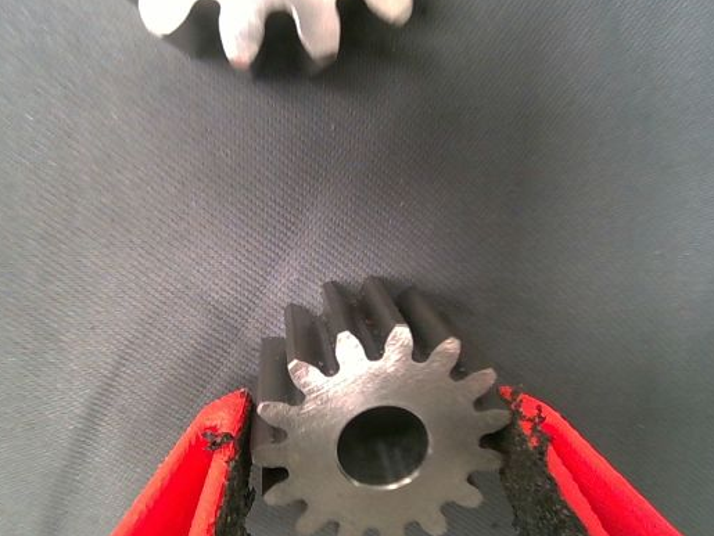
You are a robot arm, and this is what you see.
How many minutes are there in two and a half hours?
There are 150 minutes in two and a half hours.
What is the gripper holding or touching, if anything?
A metal gear
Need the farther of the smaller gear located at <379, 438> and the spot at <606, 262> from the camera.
It's the spot at <606, 262>.
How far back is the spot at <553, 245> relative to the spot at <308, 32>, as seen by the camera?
2 inches behind.
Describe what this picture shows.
A toothed metal part with a round hole in its middle sits between two gripper fingers above a woven fabric surface, with part of another toothed metal piece at the top edge.
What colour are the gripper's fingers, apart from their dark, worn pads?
The fingers are bright red.
